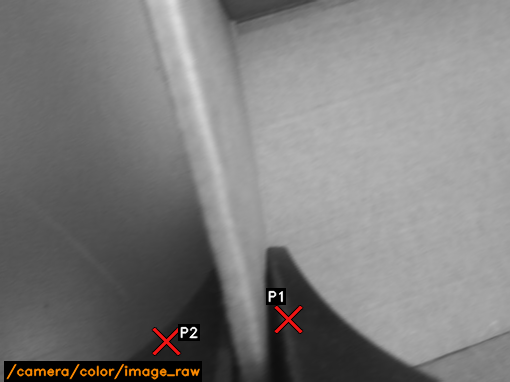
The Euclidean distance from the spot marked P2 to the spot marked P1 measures 2 centimetres.
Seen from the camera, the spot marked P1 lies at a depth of 8 centimetres.
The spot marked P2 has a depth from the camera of 7 centimetres.
